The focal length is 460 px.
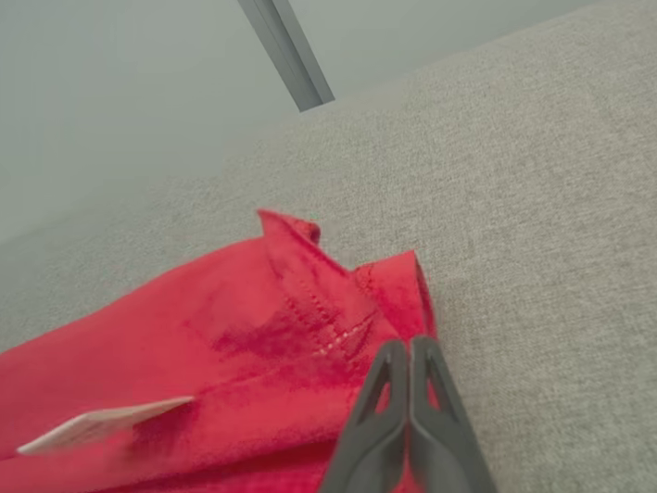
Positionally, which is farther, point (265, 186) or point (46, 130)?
point (46, 130)

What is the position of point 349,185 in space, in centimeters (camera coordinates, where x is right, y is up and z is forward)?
(1.1, 2.9, 22.7)

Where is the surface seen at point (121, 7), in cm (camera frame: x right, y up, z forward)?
(-25.2, 29.2, 64.5)

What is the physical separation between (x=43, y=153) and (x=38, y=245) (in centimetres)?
51.1

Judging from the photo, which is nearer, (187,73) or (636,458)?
(636,458)

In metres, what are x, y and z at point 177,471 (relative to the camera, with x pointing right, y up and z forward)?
(-0.044, -0.065, 0.132)

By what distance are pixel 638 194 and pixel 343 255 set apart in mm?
110

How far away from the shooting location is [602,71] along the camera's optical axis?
0.21 metres

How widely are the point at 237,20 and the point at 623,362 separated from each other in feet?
2.09

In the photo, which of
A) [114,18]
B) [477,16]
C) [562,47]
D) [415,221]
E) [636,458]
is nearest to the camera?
[636,458]

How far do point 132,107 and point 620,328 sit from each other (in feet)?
2.45

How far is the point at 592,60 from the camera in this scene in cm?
22.6

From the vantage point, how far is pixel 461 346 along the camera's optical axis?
0.13m

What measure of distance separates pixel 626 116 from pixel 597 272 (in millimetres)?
89

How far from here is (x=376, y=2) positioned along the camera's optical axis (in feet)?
1.90

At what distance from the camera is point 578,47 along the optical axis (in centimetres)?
24.6

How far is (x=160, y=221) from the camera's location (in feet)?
0.96

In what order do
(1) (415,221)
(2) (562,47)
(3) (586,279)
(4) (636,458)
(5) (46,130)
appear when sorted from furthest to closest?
(5) (46,130), (2) (562,47), (1) (415,221), (3) (586,279), (4) (636,458)

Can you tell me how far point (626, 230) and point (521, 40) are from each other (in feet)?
0.66

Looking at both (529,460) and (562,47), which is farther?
(562,47)

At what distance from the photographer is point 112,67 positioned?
69.8 centimetres

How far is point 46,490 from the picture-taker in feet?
0.50

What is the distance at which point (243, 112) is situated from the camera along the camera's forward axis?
713mm
